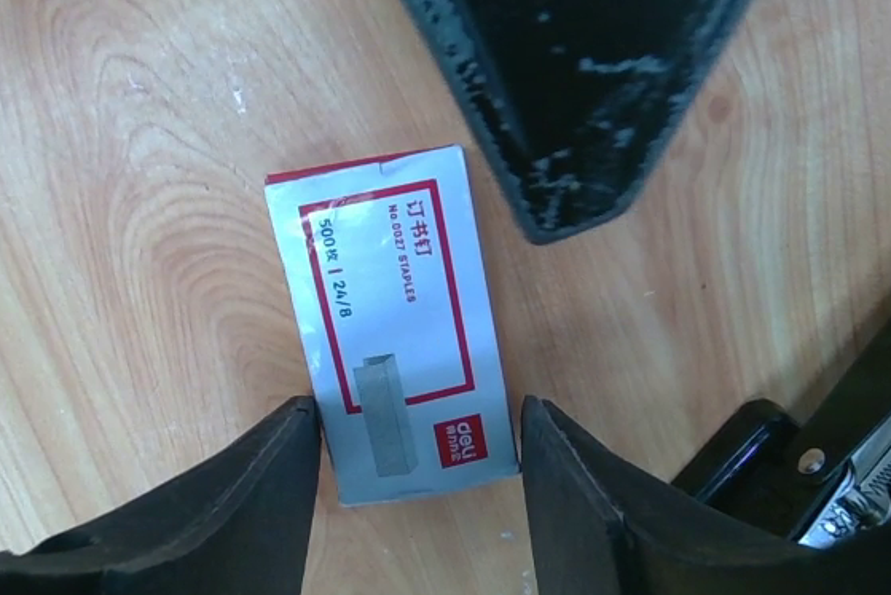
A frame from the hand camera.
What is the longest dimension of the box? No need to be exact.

That's around 70 mm.

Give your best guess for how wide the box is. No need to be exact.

Somewhere near 38 mm.

